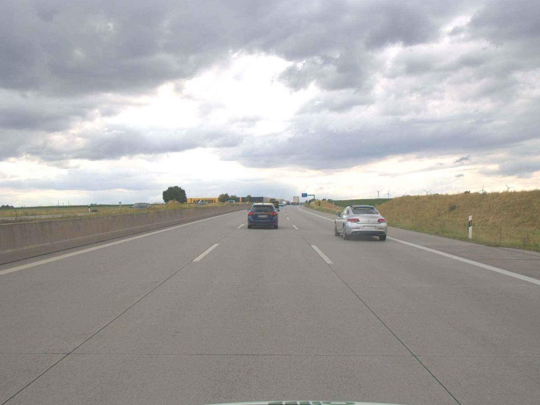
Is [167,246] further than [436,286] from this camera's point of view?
Yes

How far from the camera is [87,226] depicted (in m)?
19.3

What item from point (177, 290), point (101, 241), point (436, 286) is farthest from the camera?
point (101, 241)

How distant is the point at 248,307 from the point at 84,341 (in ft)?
8.74

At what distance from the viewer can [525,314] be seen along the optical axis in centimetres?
762

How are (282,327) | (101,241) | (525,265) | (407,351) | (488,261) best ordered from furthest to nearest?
(101,241)
(488,261)
(525,265)
(282,327)
(407,351)

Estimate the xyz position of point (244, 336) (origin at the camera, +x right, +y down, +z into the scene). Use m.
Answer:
(-0.30, 1.48, 6.33)

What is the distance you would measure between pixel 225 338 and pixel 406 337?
6.78 feet

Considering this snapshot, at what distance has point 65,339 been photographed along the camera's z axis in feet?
20.2

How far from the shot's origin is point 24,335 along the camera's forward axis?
251 inches

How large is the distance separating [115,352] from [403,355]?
292 cm

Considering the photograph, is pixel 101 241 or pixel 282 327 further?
pixel 101 241

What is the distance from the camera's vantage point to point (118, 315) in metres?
7.41

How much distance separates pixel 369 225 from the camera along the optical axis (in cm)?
2084

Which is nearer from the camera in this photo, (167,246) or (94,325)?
(94,325)

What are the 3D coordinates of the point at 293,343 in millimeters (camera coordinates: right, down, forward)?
(251, 1462, 5929)

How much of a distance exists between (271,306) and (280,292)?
1.23 meters

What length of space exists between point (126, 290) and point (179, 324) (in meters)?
2.88

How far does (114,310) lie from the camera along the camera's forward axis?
7754mm

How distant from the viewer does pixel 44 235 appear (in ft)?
51.2

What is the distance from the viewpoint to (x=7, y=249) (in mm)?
13466

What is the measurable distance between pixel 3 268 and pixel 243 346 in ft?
29.0

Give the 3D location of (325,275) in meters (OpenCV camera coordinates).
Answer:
(1.17, 1.47, 11.53)
